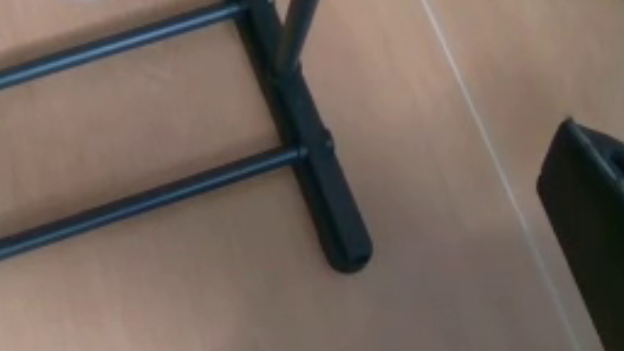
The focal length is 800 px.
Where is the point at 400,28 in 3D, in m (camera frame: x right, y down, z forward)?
(0.089, -0.154, 0.851)

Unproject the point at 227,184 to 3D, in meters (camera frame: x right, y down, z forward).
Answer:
(-0.082, 0.007, 0.765)

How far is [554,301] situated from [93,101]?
484 mm

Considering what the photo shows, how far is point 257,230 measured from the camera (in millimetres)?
764

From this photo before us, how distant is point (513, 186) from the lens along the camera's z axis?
32.16 inches

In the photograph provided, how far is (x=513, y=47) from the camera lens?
2.839ft

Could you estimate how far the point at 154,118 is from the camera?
0.785m

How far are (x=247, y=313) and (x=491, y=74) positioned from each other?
1.153ft

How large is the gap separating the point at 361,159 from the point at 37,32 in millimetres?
355

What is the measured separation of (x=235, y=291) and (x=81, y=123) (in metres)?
0.226

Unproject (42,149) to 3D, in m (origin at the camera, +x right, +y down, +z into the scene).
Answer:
(-0.265, -0.026, 0.760)

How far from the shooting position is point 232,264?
2.466 ft

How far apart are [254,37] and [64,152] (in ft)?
0.726

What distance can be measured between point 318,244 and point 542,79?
29.5 centimetres

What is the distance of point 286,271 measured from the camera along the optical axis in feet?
2.485

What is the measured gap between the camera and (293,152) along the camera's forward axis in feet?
2.528

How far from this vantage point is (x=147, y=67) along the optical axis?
0.800 meters

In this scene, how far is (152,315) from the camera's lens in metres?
0.727
